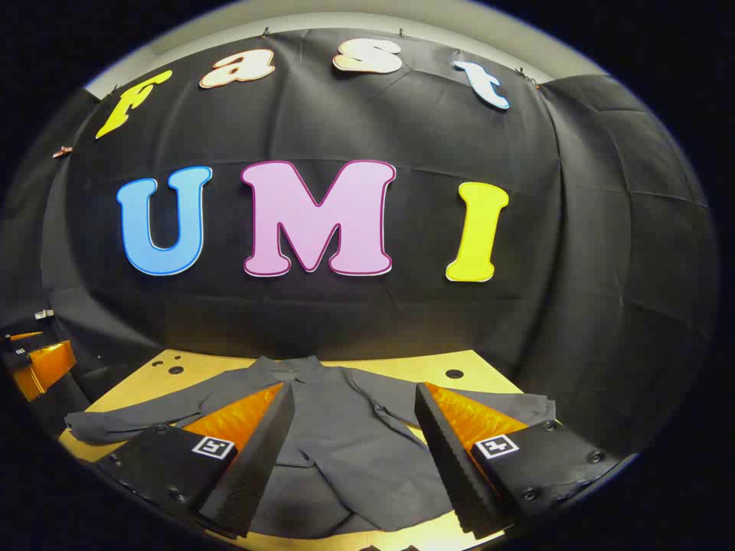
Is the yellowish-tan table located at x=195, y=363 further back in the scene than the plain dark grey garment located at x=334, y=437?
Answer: Yes.
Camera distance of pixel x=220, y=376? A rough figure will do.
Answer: 0.51 m.
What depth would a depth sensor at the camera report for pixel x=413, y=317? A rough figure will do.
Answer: 0.70 m.
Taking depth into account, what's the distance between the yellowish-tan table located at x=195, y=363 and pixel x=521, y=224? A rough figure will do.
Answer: 1.14 m.
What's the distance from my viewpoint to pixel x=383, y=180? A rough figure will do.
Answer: 0.56 m.
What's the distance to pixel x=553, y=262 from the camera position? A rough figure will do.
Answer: 0.75 m.
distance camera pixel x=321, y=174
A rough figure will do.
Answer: 0.53 m.
